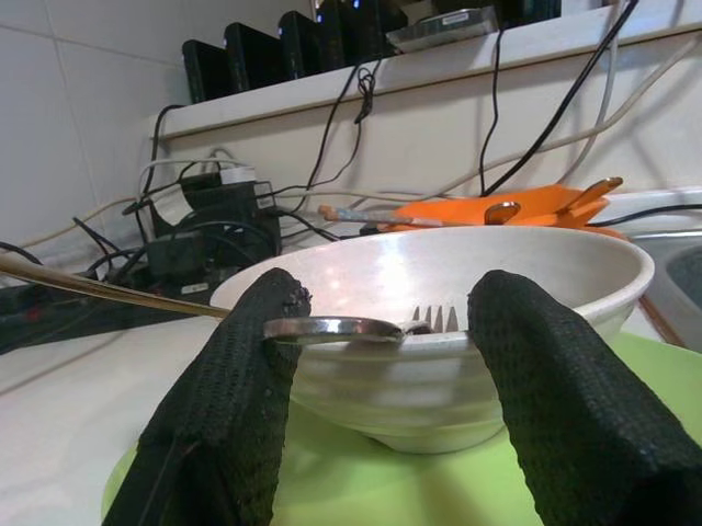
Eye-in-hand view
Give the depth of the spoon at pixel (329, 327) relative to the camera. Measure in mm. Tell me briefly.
The spoon at pixel (329, 327) has a depth from the camera of 78 mm.

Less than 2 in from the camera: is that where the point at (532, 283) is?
No

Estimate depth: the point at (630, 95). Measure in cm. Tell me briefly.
From where the picture was taken, the point at (630, 95) is about 48.4 cm away.

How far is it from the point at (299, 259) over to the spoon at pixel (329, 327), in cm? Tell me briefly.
As the crow flies, the point at (299, 259) to the spoon at pixel (329, 327) is 16.8 cm.

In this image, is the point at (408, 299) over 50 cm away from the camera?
No

